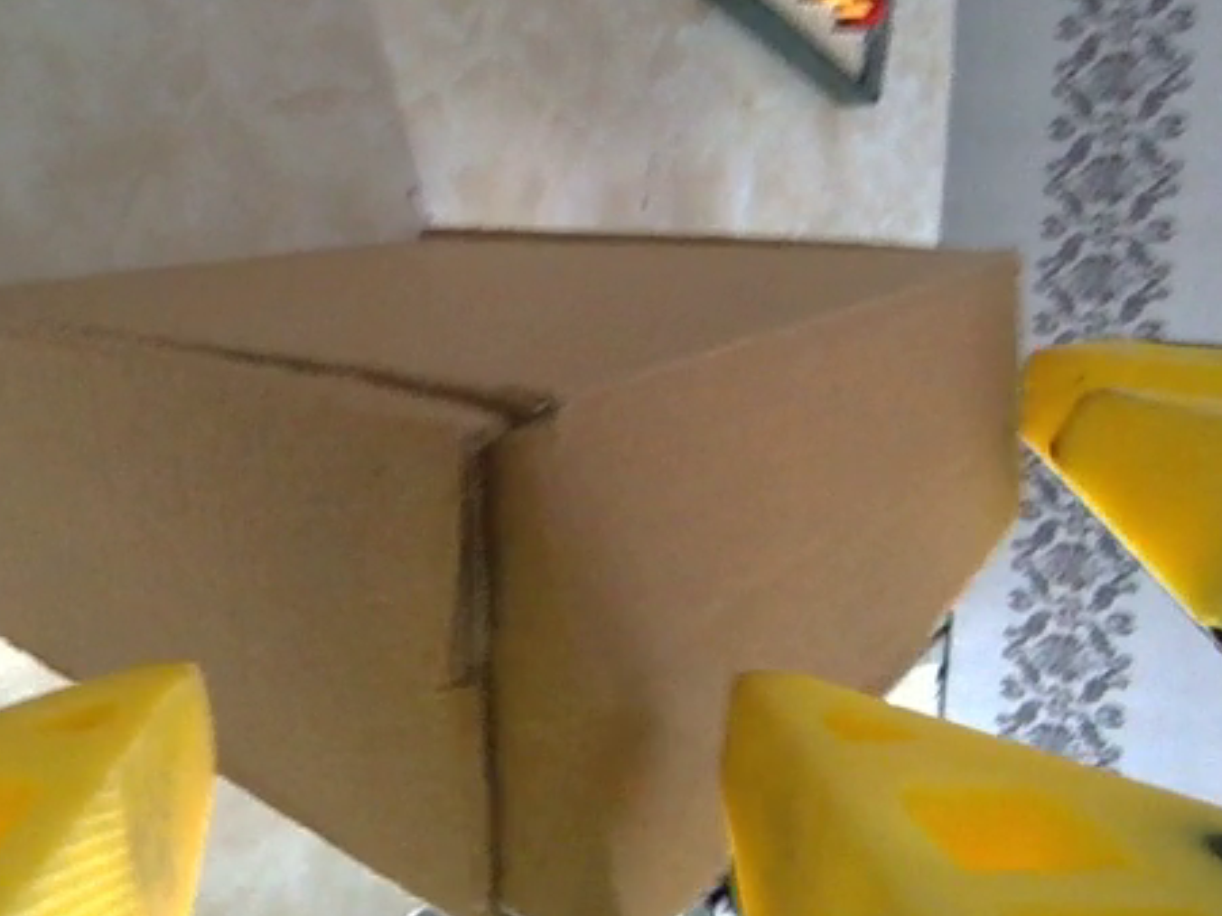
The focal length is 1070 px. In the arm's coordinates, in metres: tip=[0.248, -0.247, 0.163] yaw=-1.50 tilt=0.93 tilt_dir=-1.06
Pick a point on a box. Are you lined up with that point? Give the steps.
Box: at (467, 505)
Going straight down, the gripper lands at: (457, 716)
Gap right in the picture ≈ -0.004 m
Gap up in the picture ≈ 0.021 m
Picture right, in the arm's axes = (cos(yaw), sin(yaw)) = (cos(-1.50), sin(-1.50)) = (0.071, -0.997)
Picture up, in the arm's axes = (-sin(yaw), cos(yaw)) = (0.997, 0.071)
Move = gap right · picture right + gap up · picture up = -0.004 · (0.071, -0.997) + 0.021 · (0.997, 0.071) = (0.021, 0.005) m
Goal = tip + move = (0.248, -0.247) + (0.021, 0.005) = (0.269, -0.242) m
Distance to move = √(0.021² + 0.005²) = 0.022 m
Lined up (within 0.02 m)? 0.022 ≥ 0.02, so no
